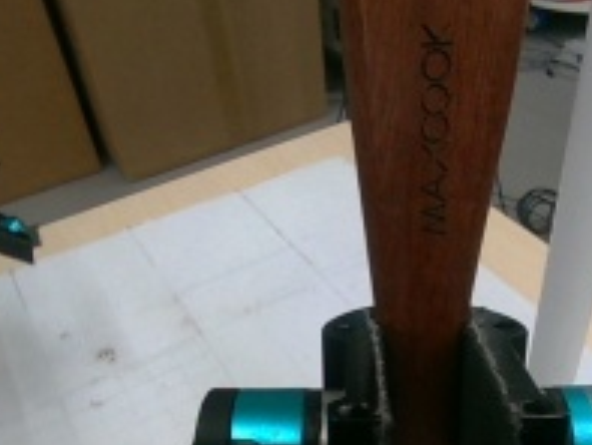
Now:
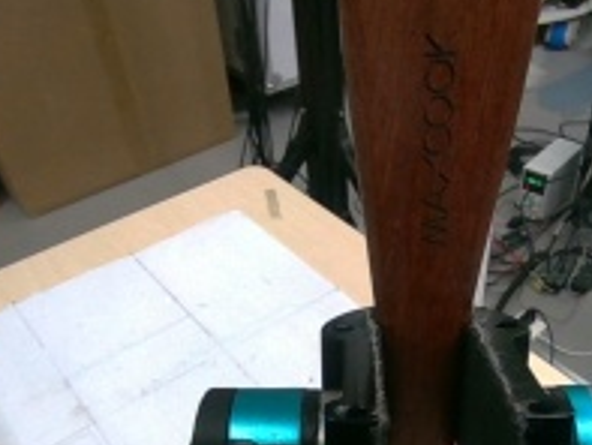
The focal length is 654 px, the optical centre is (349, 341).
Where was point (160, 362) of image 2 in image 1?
[263, 285]
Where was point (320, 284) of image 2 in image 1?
hidden
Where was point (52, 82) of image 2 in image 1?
[159, 53]
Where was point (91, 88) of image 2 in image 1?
[194, 60]
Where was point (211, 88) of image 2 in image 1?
[307, 66]
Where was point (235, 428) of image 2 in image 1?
on the gripper
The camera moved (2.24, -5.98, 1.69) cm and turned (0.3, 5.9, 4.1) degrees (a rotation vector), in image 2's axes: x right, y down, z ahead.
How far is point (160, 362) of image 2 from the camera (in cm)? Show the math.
Same point in image 1: (263, 285)
Lens distortion: small
With the camera's turn undone = (263, 285) rotated by (-0.3, -5.9, -4.1) degrees = (190, 296)
Disparity in y = 296 − 362 = -66 px
Pixels from centre = 296 − 341 = -45 px
Depth = (focal length × move down − pixels from centre × move ahead) / disparity = (654 × (-5.98) − (-45) × 1.69) / (-66) = (-3910.92 − (-76.05)) / (-66) = -3834.87 / (-66) = 58.1 cm
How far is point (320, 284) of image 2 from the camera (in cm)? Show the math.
Same point in image 1: hidden, so can't triangulate
Estimated depth ≈ 64.2 cm
